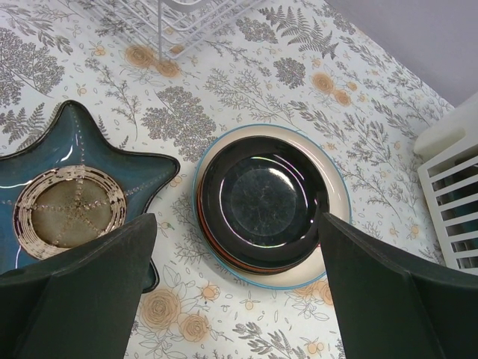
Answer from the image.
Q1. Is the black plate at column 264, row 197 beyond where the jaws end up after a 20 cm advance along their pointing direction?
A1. No

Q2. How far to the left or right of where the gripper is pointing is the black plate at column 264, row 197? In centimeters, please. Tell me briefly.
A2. For the black plate at column 264, row 197: 3.0 cm to the right.

